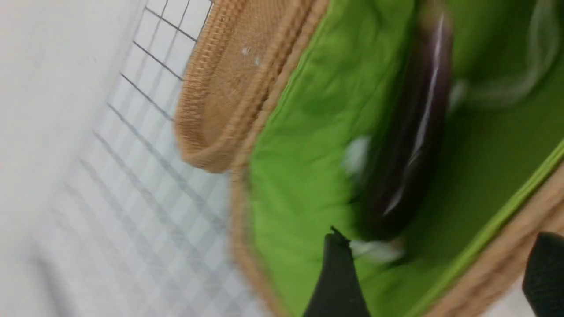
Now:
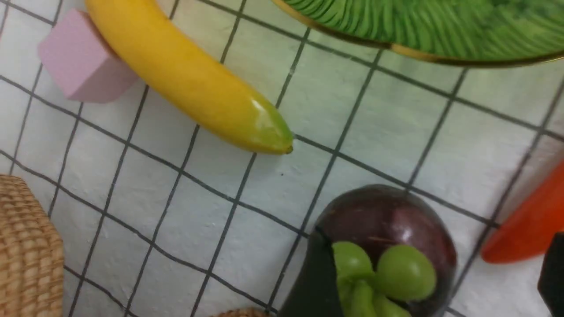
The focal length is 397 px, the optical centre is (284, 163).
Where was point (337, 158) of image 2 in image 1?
out of view
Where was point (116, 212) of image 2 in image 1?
out of view
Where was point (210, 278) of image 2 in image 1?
out of view
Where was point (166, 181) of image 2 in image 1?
out of view
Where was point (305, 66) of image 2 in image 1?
out of view
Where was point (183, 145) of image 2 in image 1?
out of view
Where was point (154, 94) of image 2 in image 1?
out of view
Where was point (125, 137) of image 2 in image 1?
out of view
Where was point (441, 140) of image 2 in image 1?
out of view
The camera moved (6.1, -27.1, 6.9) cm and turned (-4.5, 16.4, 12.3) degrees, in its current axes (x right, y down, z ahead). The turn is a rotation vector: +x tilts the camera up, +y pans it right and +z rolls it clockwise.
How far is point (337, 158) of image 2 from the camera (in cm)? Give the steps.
In image 1: out of view, so can't triangulate
Depth by eye ≈ 21.3 cm
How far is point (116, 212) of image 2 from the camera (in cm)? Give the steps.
In image 1: out of view, so can't triangulate
Depth by eye ≈ 26.2 cm
